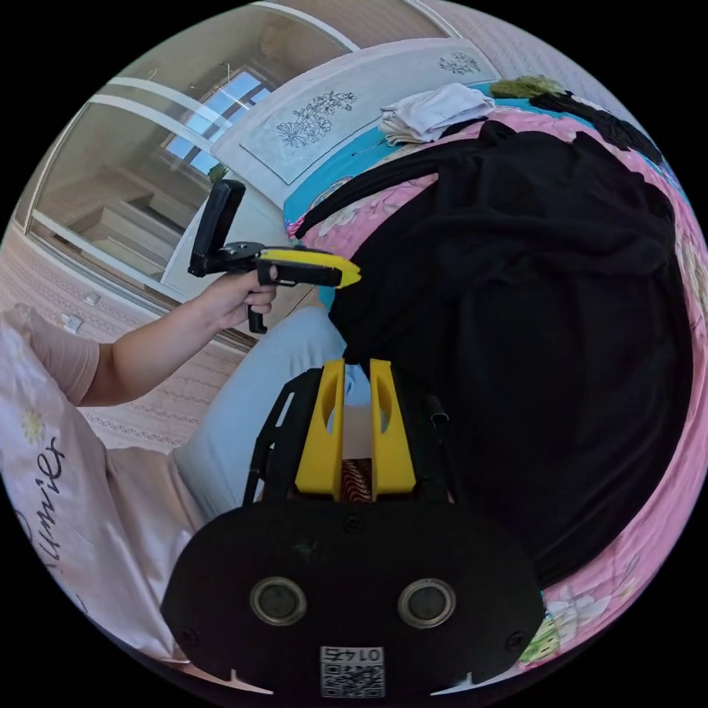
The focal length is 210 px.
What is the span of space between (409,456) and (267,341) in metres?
0.302

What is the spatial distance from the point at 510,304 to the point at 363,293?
7.27 inches

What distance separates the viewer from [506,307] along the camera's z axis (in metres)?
0.143

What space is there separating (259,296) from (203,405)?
3.852 feet

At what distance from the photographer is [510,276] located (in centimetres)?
14.3

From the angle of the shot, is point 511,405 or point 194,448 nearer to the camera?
point 511,405

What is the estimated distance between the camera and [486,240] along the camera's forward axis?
0.162 meters

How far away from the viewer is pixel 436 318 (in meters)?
0.193

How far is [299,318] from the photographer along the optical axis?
0.330 meters

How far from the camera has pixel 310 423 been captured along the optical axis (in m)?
0.079

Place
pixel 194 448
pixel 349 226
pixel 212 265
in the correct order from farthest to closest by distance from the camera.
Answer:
pixel 349 226, pixel 194 448, pixel 212 265

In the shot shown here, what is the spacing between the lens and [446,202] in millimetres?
202

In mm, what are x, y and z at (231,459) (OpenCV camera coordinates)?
(-164, 130, 226)

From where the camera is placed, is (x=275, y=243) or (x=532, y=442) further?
(x=275, y=243)

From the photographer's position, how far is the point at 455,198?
0.641ft

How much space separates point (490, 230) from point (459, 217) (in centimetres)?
4.4

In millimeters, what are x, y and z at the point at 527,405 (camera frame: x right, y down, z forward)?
(129, 34, 121)

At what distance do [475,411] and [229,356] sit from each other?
1.619 meters

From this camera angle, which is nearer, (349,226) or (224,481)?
(224,481)

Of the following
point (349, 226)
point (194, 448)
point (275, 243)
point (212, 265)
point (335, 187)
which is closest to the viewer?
point (212, 265)

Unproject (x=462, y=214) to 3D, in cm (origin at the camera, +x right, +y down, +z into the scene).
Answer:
(12.1, -16.7, 18.3)

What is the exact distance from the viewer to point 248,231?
36.53 inches

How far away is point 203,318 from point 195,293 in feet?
3.963
